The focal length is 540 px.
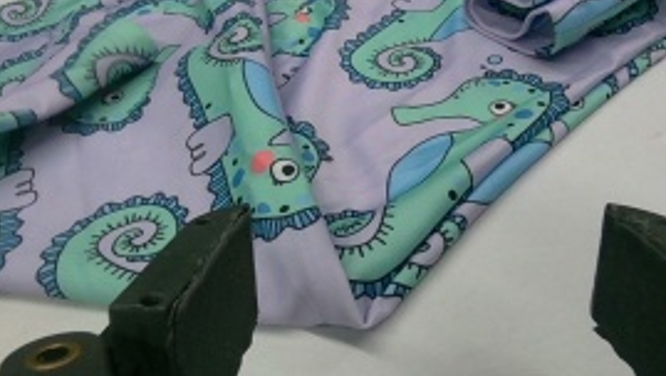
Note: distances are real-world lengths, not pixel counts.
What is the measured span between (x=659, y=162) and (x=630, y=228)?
10.3 centimetres

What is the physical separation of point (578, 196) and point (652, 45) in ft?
0.293

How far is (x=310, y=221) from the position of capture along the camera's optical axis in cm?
14.7

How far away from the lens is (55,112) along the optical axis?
21.2 centimetres

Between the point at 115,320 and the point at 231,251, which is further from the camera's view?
the point at 231,251

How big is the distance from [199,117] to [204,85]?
14 millimetres

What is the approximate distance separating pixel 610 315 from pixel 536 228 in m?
0.069

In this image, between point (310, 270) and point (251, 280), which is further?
point (310, 270)

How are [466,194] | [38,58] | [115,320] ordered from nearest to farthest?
1. [115,320]
2. [466,194]
3. [38,58]

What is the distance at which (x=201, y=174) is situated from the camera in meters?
0.184

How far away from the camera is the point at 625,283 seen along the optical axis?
0.082 metres

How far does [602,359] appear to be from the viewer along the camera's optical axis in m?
0.124

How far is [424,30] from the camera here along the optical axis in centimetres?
23.7

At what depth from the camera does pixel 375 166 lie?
0.584ft

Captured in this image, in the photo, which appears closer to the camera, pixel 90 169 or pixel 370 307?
pixel 370 307

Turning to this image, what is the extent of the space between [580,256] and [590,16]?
0.098 meters

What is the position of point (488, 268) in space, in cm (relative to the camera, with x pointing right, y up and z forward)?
(4.4, -2.3, 14.7)

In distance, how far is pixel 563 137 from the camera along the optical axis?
0.587 feet

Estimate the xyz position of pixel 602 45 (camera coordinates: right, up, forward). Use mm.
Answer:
(106, 56, 204)

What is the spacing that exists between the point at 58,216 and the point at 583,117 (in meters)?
0.180

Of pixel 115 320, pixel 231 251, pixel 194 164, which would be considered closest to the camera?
pixel 115 320

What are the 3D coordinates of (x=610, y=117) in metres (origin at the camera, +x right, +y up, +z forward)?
(0.098, 0.025, 0.183)

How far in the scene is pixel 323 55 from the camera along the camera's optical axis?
22.5cm
